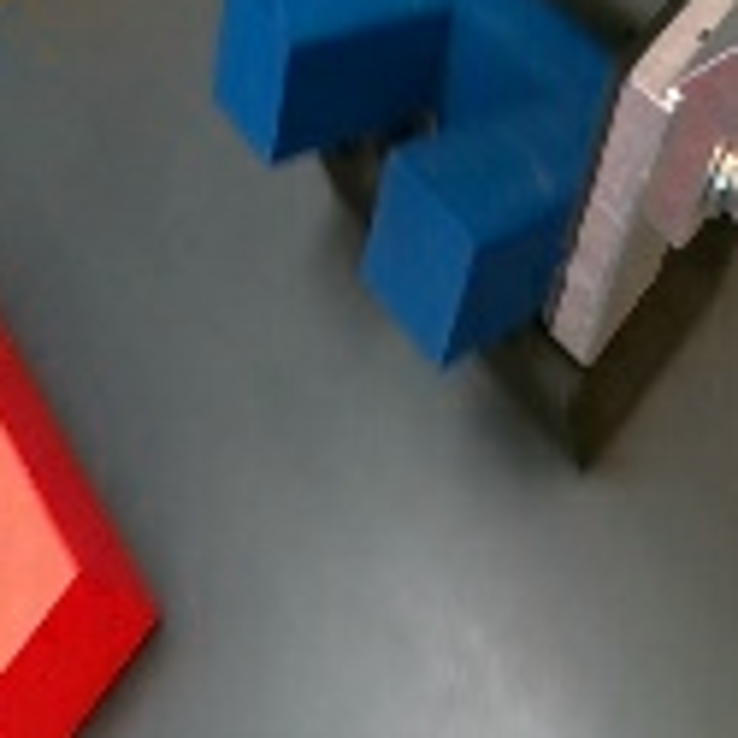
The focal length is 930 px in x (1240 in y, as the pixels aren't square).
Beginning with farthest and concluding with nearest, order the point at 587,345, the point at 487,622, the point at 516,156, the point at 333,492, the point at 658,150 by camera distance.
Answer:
1. the point at 333,492
2. the point at 487,622
3. the point at 516,156
4. the point at 587,345
5. the point at 658,150

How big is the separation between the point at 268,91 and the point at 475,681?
0.14 metres

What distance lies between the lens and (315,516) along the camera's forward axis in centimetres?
30.3

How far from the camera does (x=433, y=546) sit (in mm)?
289

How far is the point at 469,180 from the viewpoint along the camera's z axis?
221mm

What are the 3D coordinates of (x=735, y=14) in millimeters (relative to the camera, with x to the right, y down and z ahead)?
(41, -30, 103)

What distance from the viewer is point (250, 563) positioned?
0.999ft

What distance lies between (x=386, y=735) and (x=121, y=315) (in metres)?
0.15

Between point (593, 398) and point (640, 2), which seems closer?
point (593, 398)

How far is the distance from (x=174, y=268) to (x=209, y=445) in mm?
58

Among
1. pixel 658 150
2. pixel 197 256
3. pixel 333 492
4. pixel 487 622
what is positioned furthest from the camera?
pixel 197 256

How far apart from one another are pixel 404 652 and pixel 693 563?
0.279 feet

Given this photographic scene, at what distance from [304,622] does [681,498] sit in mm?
117

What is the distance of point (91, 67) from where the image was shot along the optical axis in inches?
15.34

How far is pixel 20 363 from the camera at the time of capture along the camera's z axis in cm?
34.9

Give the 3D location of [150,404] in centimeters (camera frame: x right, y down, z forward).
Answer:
(-7.9, 0.9, 33.2)

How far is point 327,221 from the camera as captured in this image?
333 millimetres

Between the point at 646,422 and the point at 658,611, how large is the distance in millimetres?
42

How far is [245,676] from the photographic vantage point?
0.965ft

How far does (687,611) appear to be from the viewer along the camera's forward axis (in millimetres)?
264

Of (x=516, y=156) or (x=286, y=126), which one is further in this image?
(x=286, y=126)

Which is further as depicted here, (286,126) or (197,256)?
(197,256)

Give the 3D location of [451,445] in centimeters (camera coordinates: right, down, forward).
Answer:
(2.6, 1.8, 29.7)
